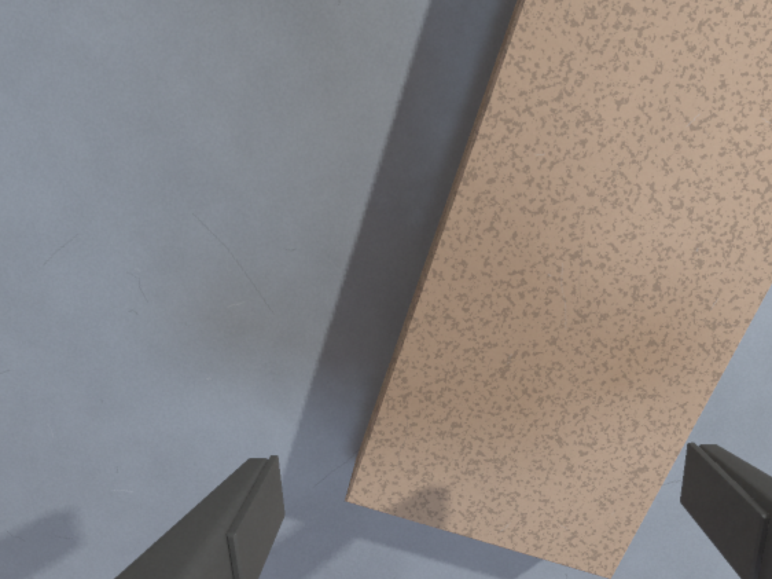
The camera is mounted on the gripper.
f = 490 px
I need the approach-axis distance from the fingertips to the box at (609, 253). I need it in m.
0.037
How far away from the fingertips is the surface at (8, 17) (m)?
0.162
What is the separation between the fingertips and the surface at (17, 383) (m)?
0.151
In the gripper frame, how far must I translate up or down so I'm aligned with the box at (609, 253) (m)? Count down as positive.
-0.037
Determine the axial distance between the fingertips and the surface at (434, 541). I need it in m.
0.061
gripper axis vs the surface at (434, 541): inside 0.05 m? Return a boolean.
False
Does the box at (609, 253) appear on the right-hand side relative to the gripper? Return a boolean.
True
